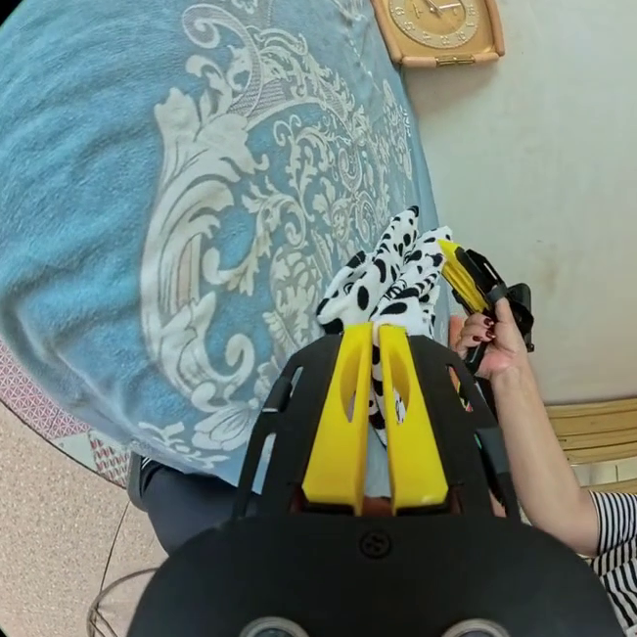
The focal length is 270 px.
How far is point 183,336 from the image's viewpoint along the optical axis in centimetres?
14.3

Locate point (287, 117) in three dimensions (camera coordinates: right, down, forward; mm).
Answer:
(-41, -202, 241)

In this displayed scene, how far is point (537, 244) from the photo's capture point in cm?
113.2

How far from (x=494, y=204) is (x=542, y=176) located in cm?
28.7

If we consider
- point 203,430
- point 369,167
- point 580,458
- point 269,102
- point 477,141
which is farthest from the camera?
point 580,458

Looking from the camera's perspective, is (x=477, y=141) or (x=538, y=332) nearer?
(x=477, y=141)

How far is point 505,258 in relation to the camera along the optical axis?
127.3cm

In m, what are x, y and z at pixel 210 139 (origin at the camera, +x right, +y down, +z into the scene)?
(-0.078, -0.119, 0.160)

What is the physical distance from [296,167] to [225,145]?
0.10 m

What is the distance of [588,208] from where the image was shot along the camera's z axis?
0.87 meters

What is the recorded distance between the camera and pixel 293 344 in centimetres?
22.8

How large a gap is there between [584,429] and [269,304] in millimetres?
2936

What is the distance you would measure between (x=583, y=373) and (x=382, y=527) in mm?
2712

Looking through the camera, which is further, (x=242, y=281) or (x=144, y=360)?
(x=242, y=281)

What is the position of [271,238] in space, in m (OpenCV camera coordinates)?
(-0.039, -0.064, 0.216)

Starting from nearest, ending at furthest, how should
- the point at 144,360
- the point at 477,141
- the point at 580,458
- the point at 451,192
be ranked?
the point at 144,360 → the point at 477,141 → the point at 451,192 → the point at 580,458

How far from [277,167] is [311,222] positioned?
6.8 cm

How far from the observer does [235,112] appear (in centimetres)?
17.9

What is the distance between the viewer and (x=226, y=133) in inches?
6.79

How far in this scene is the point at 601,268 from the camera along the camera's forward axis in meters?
1.01

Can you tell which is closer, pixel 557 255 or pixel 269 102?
pixel 269 102

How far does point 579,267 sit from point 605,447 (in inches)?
69.88

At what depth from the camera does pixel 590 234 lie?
94.0 cm
